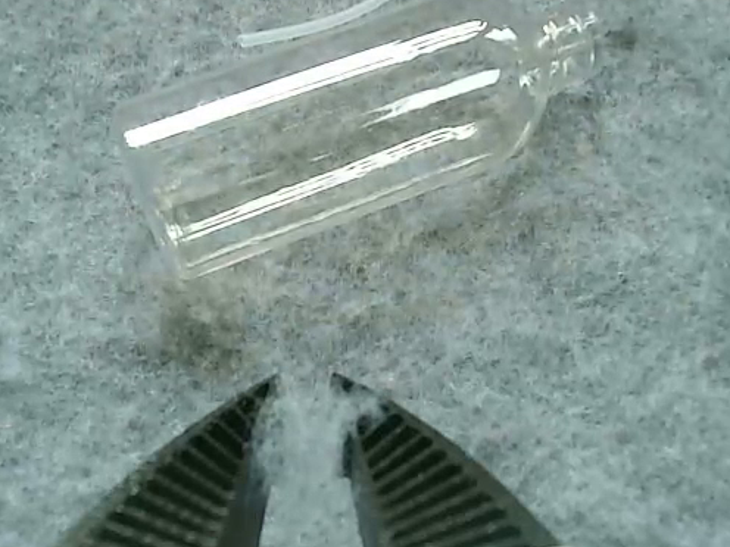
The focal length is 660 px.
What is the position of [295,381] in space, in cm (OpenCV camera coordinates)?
(-1.7, 2.6, 15.7)

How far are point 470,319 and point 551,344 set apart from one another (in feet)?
0.065

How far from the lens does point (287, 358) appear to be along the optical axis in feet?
0.521

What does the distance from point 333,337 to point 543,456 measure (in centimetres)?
5.5

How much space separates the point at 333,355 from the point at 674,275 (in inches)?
3.36

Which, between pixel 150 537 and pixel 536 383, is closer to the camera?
pixel 150 537

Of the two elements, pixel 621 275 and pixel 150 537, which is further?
pixel 621 275

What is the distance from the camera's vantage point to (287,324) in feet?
0.530

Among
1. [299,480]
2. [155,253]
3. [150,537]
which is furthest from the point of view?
[155,253]

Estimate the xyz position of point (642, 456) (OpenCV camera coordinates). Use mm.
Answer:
(62, 41, 153)

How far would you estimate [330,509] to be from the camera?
0.147 m

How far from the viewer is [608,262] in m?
0.168

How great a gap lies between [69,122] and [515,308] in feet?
0.421

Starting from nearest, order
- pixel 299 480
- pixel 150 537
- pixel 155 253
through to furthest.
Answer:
pixel 150 537, pixel 299 480, pixel 155 253

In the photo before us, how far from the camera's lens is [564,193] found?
0.572ft

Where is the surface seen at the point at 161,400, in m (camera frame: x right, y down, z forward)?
(-0.048, 0.030, 0.154)

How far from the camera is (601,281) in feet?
0.547

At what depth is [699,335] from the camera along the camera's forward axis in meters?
0.162

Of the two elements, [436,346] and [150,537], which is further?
[436,346]

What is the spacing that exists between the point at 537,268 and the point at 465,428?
4.4cm

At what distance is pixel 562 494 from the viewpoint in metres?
0.150

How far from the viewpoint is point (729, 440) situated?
0.154 meters

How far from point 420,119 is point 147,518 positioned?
125 millimetres
